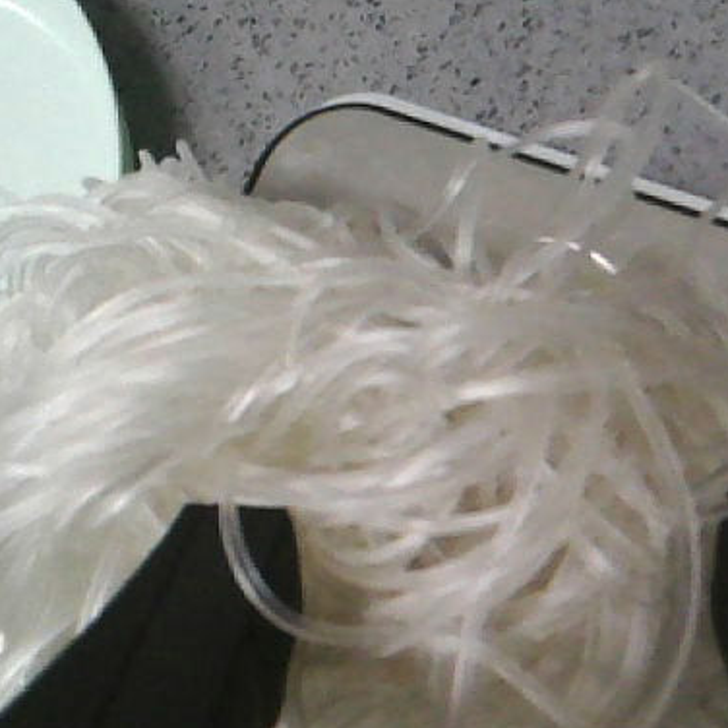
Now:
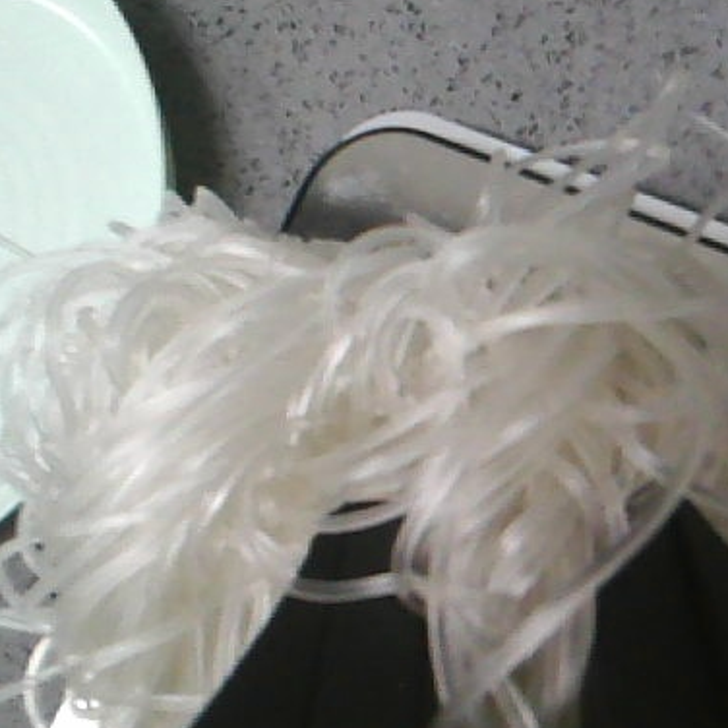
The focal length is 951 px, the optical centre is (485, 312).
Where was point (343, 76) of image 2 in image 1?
[303, 67]
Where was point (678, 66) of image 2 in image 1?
[635, 48]
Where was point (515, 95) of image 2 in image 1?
[475, 81]
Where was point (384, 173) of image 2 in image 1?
[339, 142]
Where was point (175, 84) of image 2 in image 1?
[135, 80]
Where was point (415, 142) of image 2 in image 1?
[371, 116]
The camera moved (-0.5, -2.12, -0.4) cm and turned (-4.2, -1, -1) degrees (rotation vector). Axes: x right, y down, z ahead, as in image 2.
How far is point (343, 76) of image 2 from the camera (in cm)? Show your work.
Match in image 1: (303, 67)
Lens distortion: small
Without the rotation = (303, 67) rotated by (4.2, 1, 1) degrees = (321, -11)
Shift in y = -11 − 76 = -87 px
Pixels from centre = -11 − 312 = -323 px
Depth = (focal length × move down − pixels from centre × move ahead) / shift = (951 × (-2.12) − (-323) × (-0.4)) / (-87) = (-2016.12 − 129.2) / (-87) = -2145.32 / (-87) = 24.7 cm
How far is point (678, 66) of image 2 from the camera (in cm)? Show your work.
Match in image 1: (635, 48)
Lens distortion: small
Without the rotation = (635, 48) rotated by (4.2, 1, 1) degrees = (661, -27)
Shift in y = -27 − 66 = -93 px
Pixels from centre = -27 − 312 = -339 px
Depth = (focal length × move down − pixels from centre × move ahead) / shift = (951 × (-2.12) − (-339) × (-0.4)) / (-93) = (-2016.12 − 135.6) / (-93) = -2151.72 / (-93) = 23.1 cm
